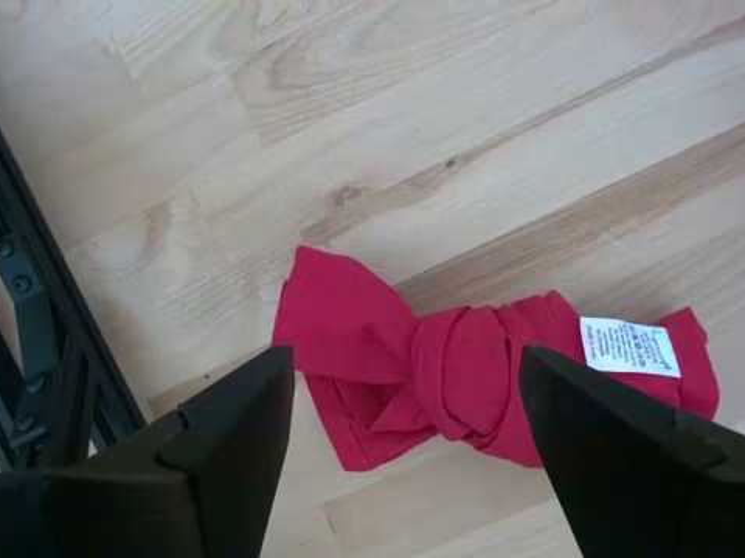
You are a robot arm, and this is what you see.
In the approach direction, what's the distance between the fingertips and the red cloth seen at (412,377)?
[A] 0.104 meters [B] 0.213 meters
A
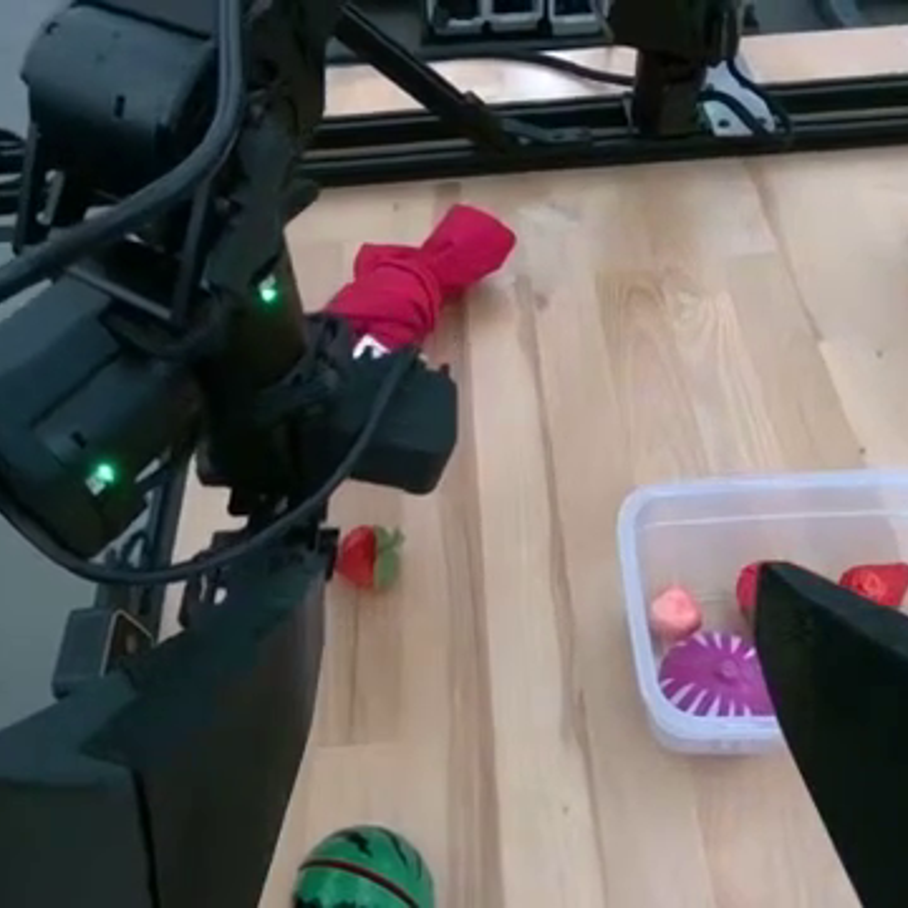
In the approach direction, what's the distance between the fingertips and the small strawberry seen at (366,556)?
[A] 0.068 meters [B] 0.144 meters [C] 0.305 meters
C
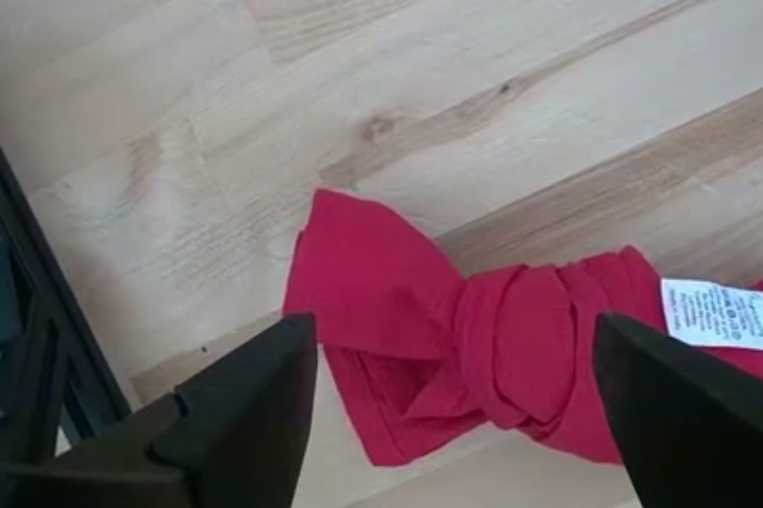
In the approach direction, what's the distance between the fingertips and the red cloth seen at (457,352)?
[A] 0.162 meters [B] 0.104 meters
B
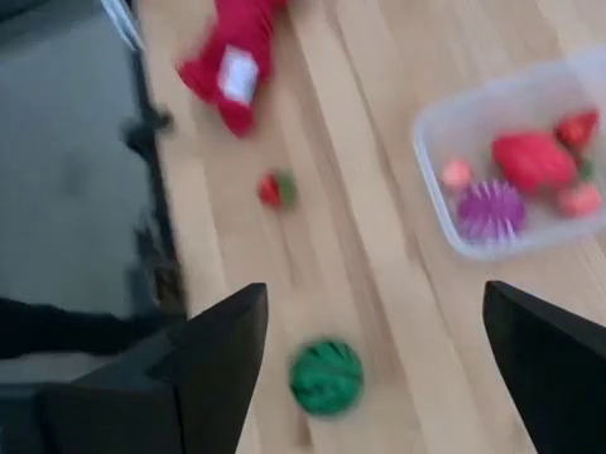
In the approach direction, what's the distance between the fingertips and the small strawberry seen at (275,184)?
[A] 0.279 meters [B] 0.599 meters [C] 0.129 meters [D] 0.060 meters
A
